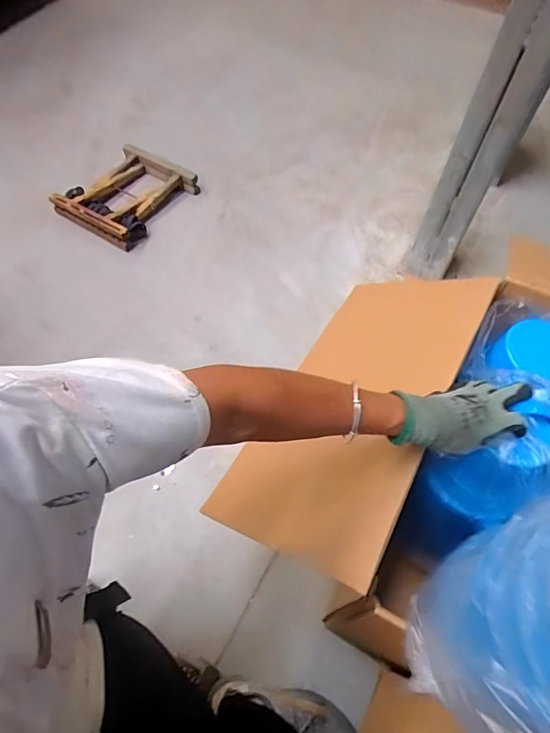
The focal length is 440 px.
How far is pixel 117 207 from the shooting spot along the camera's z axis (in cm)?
138.3

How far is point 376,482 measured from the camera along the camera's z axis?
0.51 m

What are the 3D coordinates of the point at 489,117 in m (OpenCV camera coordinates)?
(0.424, -0.493, 0.878)

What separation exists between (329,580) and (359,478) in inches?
14.97

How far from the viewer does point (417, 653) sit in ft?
1.32

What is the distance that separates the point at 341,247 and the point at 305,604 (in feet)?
3.14

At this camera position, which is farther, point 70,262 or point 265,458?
point 70,262

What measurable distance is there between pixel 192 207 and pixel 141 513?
3.065 ft

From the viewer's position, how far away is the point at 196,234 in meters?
1.34

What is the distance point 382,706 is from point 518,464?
0.36m

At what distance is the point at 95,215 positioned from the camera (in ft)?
4.23

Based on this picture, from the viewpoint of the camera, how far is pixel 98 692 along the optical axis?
0.44 metres

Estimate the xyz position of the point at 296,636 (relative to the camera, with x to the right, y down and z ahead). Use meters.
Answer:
(0.038, 0.470, 0.772)

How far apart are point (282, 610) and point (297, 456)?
381 millimetres

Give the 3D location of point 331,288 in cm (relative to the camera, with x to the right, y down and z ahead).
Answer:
(15.6, -21.4, 121.9)

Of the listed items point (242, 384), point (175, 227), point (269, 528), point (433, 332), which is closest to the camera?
point (242, 384)

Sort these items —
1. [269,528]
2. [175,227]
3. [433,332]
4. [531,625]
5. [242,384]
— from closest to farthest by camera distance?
[531,625] → [242,384] → [269,528] → [433,332] → [175,227]

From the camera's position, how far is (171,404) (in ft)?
0.99

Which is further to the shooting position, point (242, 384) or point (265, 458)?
point (265, 458)

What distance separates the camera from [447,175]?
1.00 meters

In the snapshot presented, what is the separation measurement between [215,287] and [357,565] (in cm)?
94.2

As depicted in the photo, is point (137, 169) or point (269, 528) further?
point (137, 169)

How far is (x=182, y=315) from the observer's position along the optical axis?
1236 millimetres
